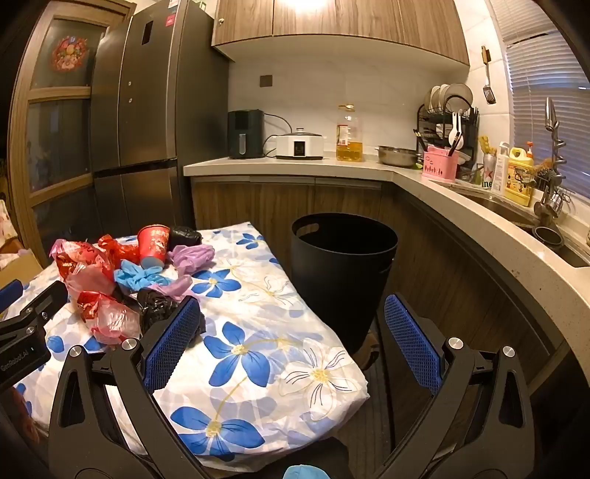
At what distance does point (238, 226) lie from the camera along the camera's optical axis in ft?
2.309

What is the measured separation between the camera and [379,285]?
0.398 m

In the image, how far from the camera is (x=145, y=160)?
2.815 feet

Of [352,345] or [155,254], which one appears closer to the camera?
[155,254]

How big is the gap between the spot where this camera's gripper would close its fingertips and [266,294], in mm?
254

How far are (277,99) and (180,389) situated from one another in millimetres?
1541

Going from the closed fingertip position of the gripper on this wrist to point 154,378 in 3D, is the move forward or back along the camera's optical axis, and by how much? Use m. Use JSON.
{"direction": "back", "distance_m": 0.071}

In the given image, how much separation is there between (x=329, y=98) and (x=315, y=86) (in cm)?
13.1

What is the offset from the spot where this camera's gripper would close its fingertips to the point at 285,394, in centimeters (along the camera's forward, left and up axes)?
(7.6, 0.9, -14.4)

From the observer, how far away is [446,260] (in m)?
0.450

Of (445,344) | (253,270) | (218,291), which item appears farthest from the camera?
(253,270)

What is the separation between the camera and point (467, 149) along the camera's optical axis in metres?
0.868

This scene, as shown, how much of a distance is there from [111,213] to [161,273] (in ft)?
3.419

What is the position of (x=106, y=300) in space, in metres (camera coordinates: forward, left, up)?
(0.218, 0.253, -0.090)

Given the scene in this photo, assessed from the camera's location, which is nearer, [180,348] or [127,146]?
[180,348]

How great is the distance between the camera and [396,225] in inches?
34.07

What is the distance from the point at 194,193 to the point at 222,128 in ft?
1.874

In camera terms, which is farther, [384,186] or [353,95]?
[353,95]

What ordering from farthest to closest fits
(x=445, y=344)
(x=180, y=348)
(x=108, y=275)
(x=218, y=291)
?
(x=218, y=291) → (x=108, y=275) → (x=180, y=348) → (x=445, y=344)

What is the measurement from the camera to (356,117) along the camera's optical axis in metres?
1.101

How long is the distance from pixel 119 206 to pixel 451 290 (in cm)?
147.7

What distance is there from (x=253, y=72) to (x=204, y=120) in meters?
0.542

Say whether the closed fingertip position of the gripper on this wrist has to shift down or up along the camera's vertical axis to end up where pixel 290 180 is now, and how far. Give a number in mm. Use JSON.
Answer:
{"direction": "up", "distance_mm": 271}

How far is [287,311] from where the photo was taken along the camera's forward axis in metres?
0.334

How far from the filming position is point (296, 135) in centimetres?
109.2

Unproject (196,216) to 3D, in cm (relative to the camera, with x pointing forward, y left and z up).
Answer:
(108.5, 49.3, 9.5)

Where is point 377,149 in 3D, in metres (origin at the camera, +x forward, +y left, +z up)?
(1.202, -0.507, 0.504)
